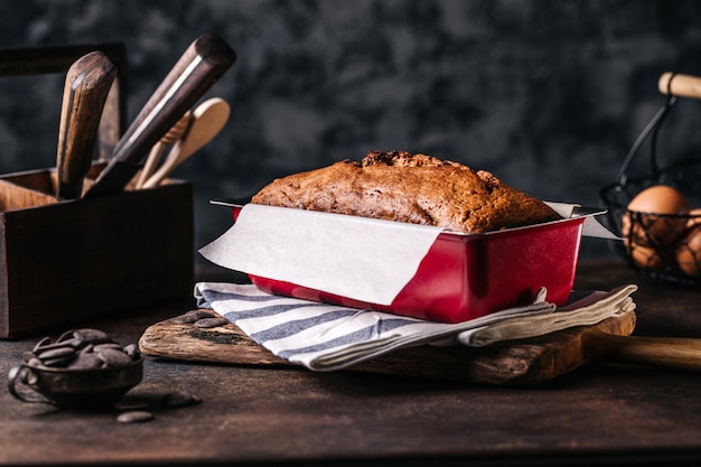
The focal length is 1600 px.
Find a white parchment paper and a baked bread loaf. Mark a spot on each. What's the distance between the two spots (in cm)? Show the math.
White parchment paper: pixel (325, 251), depth ≈ 120.4 cm
Baked bread loaf: pixel (409, 194), depth ≈ 121.1 cm
Gap in the image plane ≈ 7.7 cm
Depth gap = 121.1 - 120.4 = 0.7 cm
Total distance = √(gap in the image plane² + depth gap²) = √(7.7² + 0.7²) = 7.7 cm
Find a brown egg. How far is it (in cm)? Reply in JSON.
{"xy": [655, 217], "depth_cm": 146.6}
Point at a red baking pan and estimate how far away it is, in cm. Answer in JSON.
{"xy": [473, 272], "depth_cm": 115.3}
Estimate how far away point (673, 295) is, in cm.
145.0
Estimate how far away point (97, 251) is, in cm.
135.6
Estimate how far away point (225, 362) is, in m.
1.211
